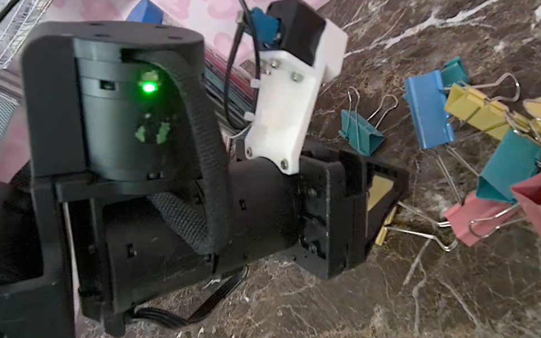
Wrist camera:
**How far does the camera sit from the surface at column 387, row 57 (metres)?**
about 0.384m

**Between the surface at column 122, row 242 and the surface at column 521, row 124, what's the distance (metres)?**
about 0.250m

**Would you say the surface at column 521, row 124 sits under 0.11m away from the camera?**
no

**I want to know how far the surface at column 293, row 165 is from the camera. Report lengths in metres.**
about 0.221m

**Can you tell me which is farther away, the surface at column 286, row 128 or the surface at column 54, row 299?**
the surface at column 286, row 128

